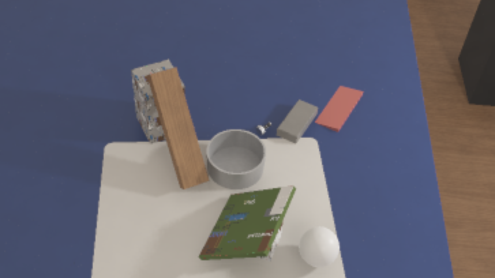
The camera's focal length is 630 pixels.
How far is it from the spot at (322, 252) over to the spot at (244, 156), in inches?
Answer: 10.9 inches
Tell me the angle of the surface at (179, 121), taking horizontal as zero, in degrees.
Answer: 46 deg
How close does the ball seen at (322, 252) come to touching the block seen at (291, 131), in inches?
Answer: 8.8 inches
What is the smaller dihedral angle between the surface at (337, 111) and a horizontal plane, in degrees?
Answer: 10 deg
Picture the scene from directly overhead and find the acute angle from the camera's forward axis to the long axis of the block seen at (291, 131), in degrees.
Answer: 26 deg
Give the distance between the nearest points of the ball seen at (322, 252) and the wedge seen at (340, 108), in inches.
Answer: 10.5 inches
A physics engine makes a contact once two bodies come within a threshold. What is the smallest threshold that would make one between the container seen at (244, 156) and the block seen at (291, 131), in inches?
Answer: 2.5 inches
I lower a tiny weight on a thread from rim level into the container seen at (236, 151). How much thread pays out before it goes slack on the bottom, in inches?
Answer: 1.7 inches
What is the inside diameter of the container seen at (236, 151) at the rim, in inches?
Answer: 4.1 inches
